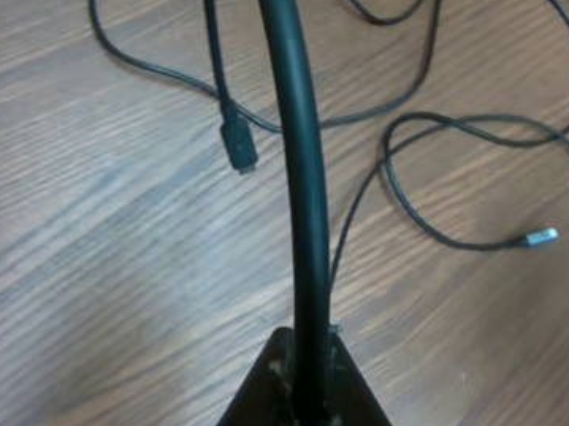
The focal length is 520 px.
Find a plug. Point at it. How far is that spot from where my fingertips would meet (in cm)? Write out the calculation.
Where the fingertips would meet: pixel (307, 355), depth ≈ 9.5 cm
Plug: pixel (238, 140), depth ≈ 38.2 cm
Forward = object depth - fingertip depth = 38.2 - 9.5 = 28.7 cm
Right of the fingertips ≈ -5.4 cm
Down from the fingertips ≈ -5.8 cm
Distance = √(forward² + right² + down²) = √(28.7² + (-5.4)² + (-5.8)²) = 29.8 cm
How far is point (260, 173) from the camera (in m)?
0.385
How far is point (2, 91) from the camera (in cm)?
34.4
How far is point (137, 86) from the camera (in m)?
0.371
